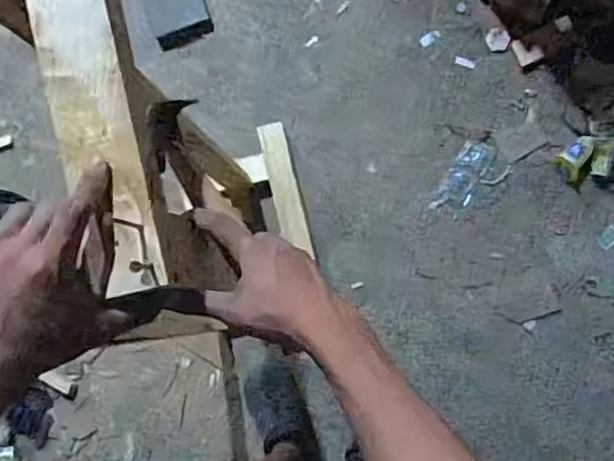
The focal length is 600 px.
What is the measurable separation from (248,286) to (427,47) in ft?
3.891

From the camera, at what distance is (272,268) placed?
1.582 ft

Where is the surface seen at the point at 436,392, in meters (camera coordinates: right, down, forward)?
(0.303, 0.380, 1.339)

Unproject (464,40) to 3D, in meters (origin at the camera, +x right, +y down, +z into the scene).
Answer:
(0.390, -0.461, 1.490)

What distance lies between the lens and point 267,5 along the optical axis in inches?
62.27

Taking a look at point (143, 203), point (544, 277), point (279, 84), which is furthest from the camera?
point (279, 84)

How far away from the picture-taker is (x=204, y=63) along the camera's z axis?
61.39 inches

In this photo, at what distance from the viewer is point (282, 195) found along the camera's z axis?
144.2 centimetres

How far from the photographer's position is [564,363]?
1.296 m

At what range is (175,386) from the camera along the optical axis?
143.8cm

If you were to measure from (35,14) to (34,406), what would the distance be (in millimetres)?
1222

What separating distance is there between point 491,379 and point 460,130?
603mm

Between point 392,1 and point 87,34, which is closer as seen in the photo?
point 87,34

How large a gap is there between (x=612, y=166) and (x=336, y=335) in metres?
1.158

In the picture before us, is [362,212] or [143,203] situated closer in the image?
[143,203]

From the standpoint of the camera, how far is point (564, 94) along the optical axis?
1.406 meters

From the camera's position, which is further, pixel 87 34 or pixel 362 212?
pixel 362 212

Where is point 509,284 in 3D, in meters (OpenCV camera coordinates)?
(0.486, 0.128, 1.374)

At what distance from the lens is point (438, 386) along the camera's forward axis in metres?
1.337

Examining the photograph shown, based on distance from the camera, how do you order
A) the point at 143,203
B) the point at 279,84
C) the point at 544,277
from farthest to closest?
1. the point at 279,84
2. the point at 544,277
3. the point at 143,203

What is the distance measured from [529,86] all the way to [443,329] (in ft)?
2.044

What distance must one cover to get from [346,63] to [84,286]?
1196mm

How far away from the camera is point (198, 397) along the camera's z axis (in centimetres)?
142.4
